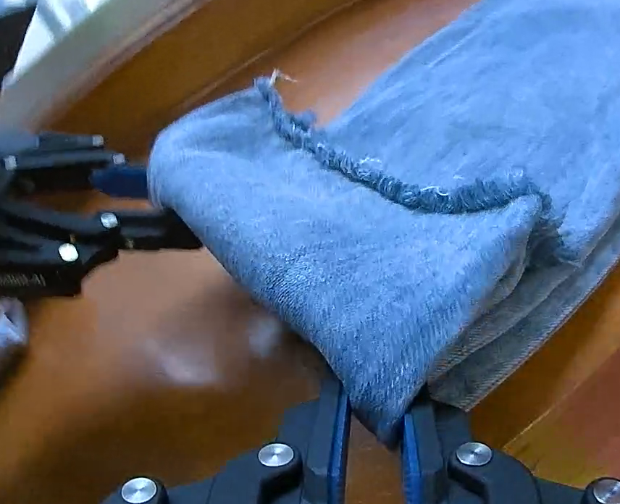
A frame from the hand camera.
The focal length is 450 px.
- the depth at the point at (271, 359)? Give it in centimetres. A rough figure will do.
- Depth: 21 centimetres.
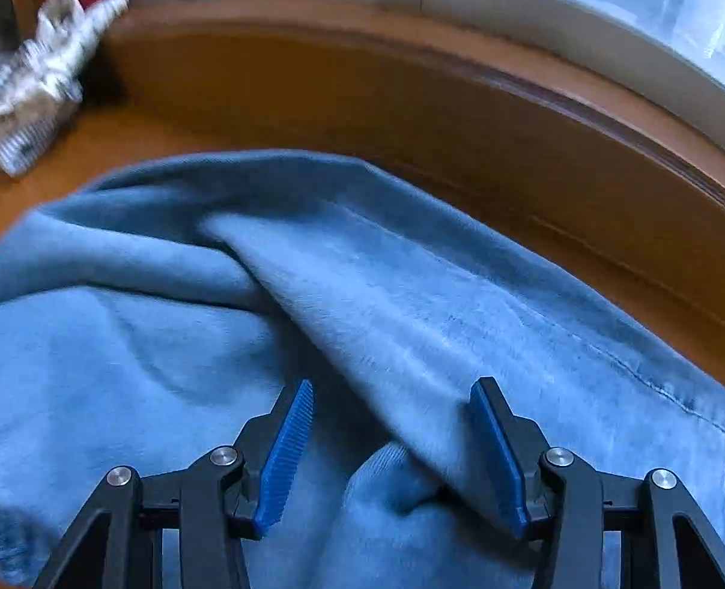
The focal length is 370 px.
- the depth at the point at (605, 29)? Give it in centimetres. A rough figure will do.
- Depth: 17 centimetres.
